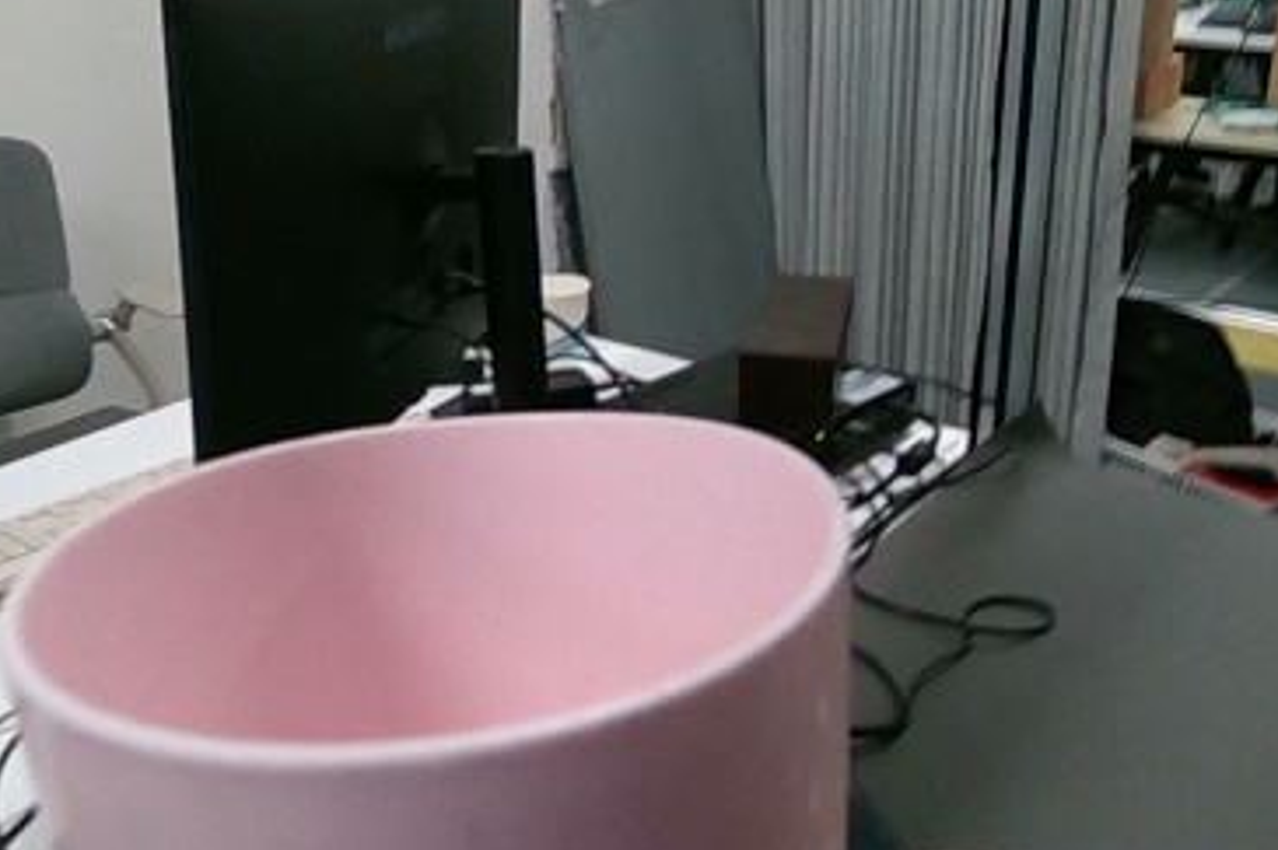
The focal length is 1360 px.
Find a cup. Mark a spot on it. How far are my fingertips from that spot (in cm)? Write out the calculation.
Where the fingertips would meet: at (511, 831), depth ~ 16.4 cm
Cup: at (428, 760), depth ~ 8.0 cm
Ahead = object depth - fingertip depth = 8.0 - 16.4 = -8.4 cm
Right of the fingertips ~ 0.0 cm
Down from the fingertips ~ -3.6 cm
Straight-line distance = sqrt(ahead**2 + right**2 + down**2) = sqrt((-8.4)**2 + 0.0**2 + (-3.6)**2) = 9.1 cm
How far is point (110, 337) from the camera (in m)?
2.19
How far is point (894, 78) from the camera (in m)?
2.42
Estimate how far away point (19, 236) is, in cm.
213.5
